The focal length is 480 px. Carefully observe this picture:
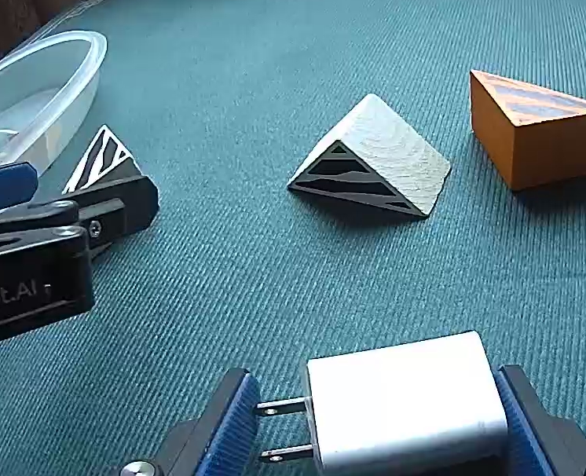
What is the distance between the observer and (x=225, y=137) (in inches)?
8.84

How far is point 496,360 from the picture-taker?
120 mm

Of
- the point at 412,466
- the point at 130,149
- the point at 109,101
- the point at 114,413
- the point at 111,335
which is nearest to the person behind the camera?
the point at 412,466

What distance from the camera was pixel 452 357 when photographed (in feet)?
0.337

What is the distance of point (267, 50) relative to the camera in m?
0.280

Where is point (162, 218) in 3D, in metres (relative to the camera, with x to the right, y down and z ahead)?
(-0.055, -0.008, 0.197)

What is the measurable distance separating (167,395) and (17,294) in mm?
62

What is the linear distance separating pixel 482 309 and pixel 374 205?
5.7 centimetres

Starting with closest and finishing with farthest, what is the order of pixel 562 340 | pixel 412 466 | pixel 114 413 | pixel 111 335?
pixel 412 466 → pixel 562 340 → pixel 114 413 → pixel 111 335

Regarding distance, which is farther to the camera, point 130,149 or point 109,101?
point 109,101

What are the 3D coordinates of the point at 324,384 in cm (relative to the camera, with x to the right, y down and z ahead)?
(0.7, 3.3, 10.4)

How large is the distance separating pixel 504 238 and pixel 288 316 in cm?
7.4

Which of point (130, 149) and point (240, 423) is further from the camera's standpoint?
point (130, 149)

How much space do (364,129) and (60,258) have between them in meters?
0.106

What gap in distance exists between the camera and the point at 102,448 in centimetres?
13.3

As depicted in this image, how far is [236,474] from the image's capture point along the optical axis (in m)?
0.099

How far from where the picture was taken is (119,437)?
134mm

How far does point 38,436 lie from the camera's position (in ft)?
0.461

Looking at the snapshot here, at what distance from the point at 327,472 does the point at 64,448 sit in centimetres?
9.5

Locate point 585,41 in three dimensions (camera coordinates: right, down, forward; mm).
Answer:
(160, -114, 219)

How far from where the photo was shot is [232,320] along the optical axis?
15.3cm

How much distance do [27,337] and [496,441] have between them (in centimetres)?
17.3

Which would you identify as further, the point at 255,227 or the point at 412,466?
the point at 255,227
